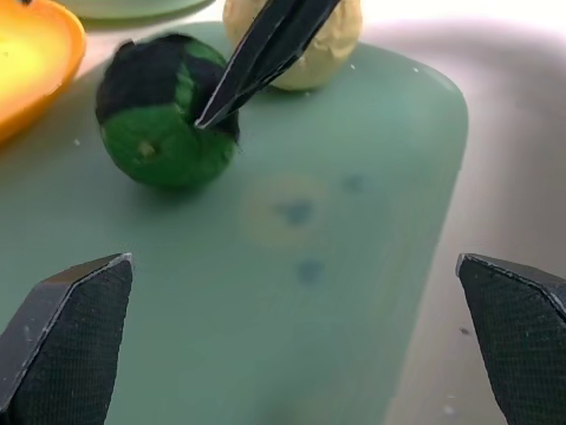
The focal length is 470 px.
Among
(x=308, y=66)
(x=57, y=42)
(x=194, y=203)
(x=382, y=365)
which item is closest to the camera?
(x=382, y=365)

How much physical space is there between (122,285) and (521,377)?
0.247ft

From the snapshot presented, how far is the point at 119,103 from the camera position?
0.537 feet

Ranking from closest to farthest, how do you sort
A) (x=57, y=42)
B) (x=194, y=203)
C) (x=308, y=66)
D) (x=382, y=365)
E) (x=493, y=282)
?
(x=493, y=282), (x=382, y=365), (x=194, y=203), (x=308, y=66), (x=57, y=42)

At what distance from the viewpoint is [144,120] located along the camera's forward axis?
162 millimetres

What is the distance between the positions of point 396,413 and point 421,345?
26 mm

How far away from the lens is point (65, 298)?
0.226 feet

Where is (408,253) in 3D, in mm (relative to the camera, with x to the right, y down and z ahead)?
(48, 16, 183)

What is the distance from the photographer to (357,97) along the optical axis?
10.18 inches

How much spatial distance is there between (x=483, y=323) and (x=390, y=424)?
0.189 feet

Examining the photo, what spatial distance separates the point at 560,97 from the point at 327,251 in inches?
7.36

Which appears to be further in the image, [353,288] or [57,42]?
[57,42]

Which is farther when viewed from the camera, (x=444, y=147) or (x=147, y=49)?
(x=444, y=147)

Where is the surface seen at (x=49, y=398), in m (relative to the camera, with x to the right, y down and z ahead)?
(-0.032, 0.026, 0.061)

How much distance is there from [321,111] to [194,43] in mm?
91

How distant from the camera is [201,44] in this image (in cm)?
17.8

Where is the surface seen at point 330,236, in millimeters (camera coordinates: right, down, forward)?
(19, 10, 187)

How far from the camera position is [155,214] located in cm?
19.0

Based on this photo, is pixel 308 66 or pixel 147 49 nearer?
pixel 147 49

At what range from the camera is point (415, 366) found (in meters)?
0.15

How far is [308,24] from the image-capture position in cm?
14.6

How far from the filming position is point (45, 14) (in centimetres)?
29.1

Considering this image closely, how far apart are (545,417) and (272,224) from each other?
12.7cm
